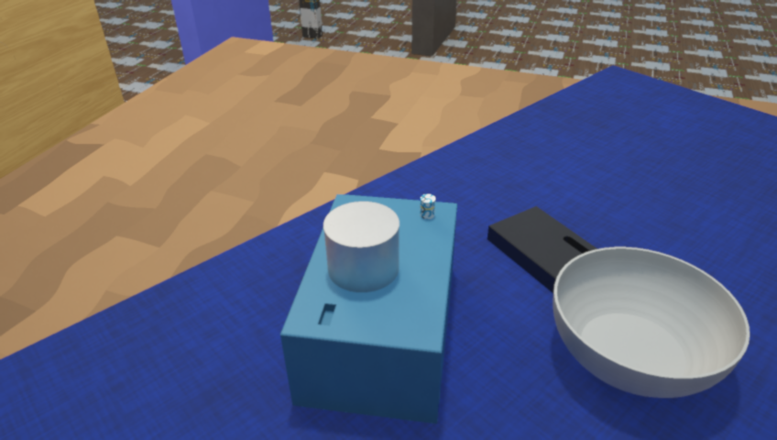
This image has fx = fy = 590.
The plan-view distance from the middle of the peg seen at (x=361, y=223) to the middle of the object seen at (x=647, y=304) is 131 mm.
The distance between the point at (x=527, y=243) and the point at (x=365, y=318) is 135 mm.
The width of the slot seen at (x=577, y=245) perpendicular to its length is 6 mm.
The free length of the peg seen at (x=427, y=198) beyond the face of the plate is 10 mm.
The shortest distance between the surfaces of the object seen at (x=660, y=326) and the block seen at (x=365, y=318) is 49 mm.
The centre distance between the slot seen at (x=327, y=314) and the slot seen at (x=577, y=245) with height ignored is 162 mm.
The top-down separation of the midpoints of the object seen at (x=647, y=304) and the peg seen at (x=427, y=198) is 112 mm.
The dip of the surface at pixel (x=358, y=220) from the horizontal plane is 0°.
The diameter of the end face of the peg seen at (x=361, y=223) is 33 mm.
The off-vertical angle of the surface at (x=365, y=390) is 0°.
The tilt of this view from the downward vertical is 54°.
